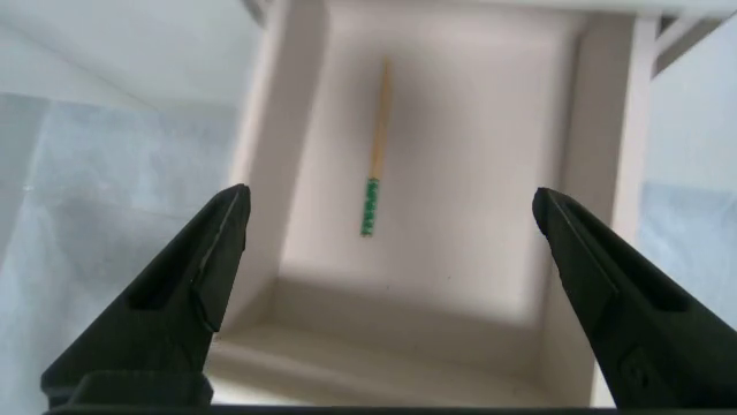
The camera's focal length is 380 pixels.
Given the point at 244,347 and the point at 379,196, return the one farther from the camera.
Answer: The point at 379,196
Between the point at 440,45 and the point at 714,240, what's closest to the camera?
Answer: The point at 440,45
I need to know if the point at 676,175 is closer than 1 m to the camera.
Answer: Yes
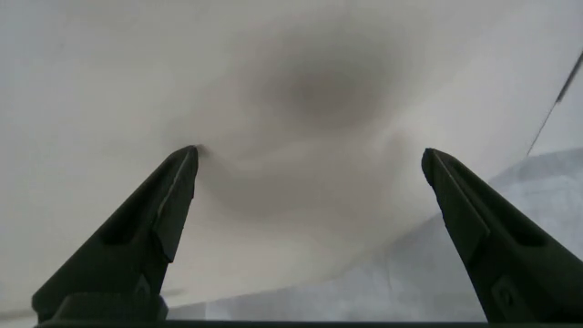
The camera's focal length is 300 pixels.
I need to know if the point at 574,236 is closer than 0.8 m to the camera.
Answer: Yes
